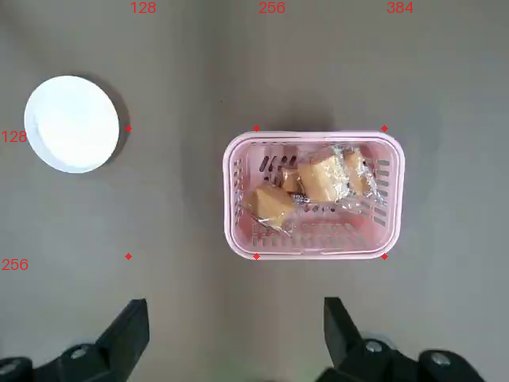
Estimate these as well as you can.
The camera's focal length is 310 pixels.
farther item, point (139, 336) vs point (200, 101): point (200, 101)
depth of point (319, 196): 52.5 centimeters
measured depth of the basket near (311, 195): 55.1 centimeters
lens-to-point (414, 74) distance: 58.3 centimeters
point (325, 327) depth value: 13.7 centimeters
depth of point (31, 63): 59.2 centimeters
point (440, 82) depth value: 58.4 centimeters
